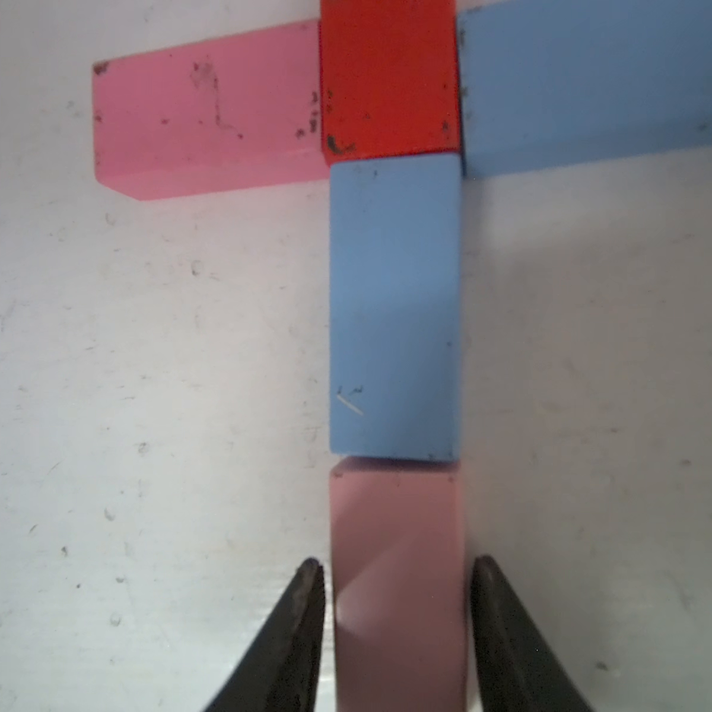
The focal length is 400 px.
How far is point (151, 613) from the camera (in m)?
0.115
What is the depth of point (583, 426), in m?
0.093
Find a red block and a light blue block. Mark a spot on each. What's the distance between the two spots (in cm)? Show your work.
Red block: at (390, 60), depth ≈ 8.5 cm
Light blue block: at (394, 199), depth ≈ 8.5 cm
Difference in the image plane ≈ 2.7 cm
Depth difference = 8.5 − 8.5 = 0.0 cm
Total distance = √(difference in the image plane² + depth difference²) = √(2.7² + 0.0²) = 2.7 cm
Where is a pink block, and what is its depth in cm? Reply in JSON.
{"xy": [204, 112], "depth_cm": 9.4}
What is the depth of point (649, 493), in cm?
9.0
